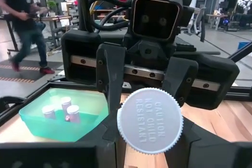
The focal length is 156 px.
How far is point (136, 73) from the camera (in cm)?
17.9
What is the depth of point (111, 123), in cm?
7.4
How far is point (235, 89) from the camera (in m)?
0.54
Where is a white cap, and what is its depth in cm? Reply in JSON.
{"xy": [151, 121], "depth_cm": 6.1}
